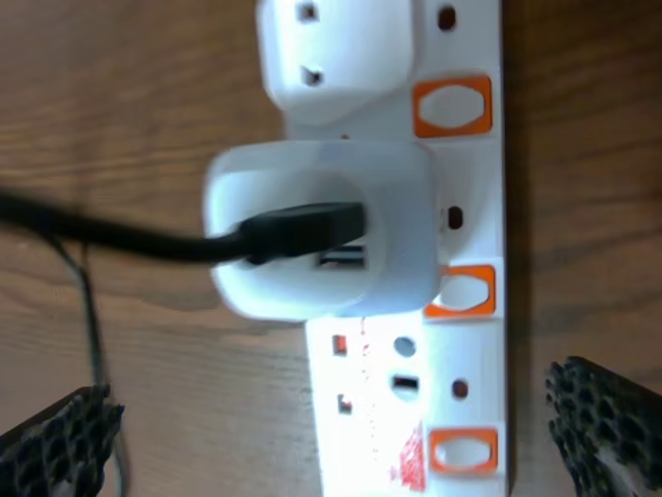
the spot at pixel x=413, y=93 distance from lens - 13 centimetres
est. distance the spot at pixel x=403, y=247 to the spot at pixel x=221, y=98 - 12 centimetres
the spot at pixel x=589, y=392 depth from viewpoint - 8 centimetres
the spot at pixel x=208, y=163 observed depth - 19 centimetres
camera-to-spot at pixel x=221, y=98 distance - 18 centimetres
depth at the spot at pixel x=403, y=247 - 11 centimetres
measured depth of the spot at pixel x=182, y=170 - 20 centimetres
